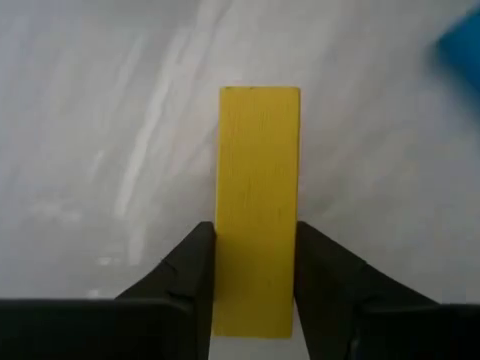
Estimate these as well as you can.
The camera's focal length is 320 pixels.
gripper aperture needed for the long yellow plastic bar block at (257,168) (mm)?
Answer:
22 millimeters.
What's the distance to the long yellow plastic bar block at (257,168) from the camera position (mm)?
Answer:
91 millimeters.
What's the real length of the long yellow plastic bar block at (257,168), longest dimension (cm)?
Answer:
6.9 centimeters.
